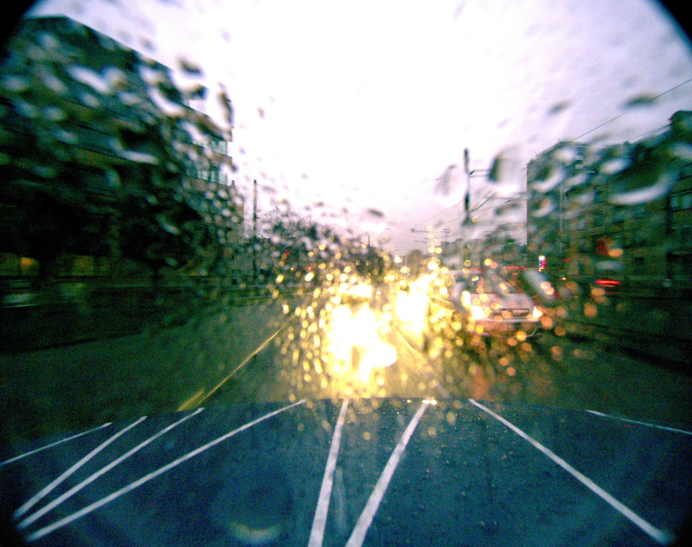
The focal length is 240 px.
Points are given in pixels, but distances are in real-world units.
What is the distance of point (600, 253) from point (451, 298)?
4451 centimetres

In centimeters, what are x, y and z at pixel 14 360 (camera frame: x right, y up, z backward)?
(-631, -160, -461)

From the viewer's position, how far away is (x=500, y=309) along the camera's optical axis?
18.2 ft

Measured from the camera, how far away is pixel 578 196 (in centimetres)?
3817

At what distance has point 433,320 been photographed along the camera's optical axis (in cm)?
720

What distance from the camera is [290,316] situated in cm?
1008

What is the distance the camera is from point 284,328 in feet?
25.4

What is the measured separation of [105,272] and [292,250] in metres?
15.9

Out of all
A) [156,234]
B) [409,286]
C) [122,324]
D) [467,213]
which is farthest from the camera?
[409,286]

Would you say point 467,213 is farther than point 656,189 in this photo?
No

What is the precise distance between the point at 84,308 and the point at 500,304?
16.2 m

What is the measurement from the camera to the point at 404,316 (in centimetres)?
960

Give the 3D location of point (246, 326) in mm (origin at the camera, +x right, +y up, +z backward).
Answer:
(-3323, -1637, -7985)

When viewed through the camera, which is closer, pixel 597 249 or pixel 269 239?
pixel 269 239

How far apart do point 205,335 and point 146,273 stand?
22.1 metres

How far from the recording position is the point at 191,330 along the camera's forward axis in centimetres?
720

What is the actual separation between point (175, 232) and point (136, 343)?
44.2ft

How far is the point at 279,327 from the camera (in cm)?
798

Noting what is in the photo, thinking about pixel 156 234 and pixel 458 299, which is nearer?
pixel 458 299

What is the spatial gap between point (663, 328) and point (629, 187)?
141 ft

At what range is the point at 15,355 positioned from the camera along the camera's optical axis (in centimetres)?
472

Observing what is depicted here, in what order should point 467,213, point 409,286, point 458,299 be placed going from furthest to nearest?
1. point 409,286
2. point 467,213
3. point 458,299

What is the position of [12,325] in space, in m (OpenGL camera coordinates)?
(-10.25, -1.50, -7.44)
